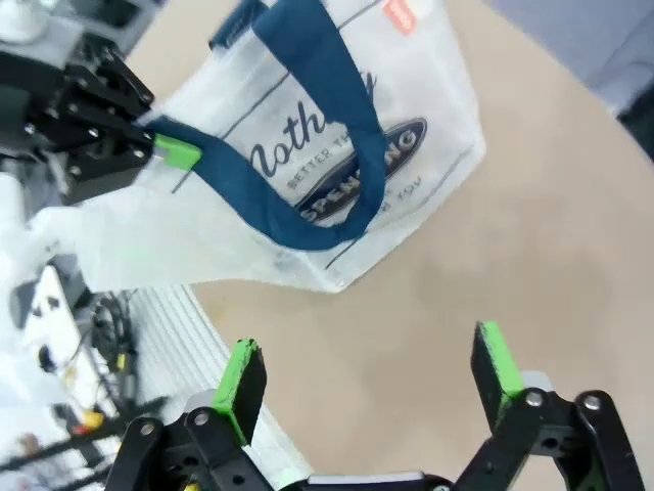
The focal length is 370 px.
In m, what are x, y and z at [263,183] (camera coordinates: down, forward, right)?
(-0.053, 0.273, -0.049)

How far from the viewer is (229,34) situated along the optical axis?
0.604 feet

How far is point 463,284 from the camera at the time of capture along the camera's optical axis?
407 mm

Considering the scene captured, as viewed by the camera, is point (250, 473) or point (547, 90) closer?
point (250, 473)

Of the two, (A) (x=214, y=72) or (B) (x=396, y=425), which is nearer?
(A) (x=214, y=72)

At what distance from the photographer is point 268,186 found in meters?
0.278

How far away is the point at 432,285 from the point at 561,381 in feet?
0.657

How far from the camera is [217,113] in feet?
0.717

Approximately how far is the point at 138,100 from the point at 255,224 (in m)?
0.133

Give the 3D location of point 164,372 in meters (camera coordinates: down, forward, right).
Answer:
(0.276, 0.764, -0.378)

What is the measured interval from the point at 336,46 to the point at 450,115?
164 millimetres

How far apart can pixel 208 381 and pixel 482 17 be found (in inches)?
31.67

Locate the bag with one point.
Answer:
(337, 152)

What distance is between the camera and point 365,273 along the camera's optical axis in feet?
1.487

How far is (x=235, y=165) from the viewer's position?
0.255 meters

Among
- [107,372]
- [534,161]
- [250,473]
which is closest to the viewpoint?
[250,473]

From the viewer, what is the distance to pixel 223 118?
22.3 cm

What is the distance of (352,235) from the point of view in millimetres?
320
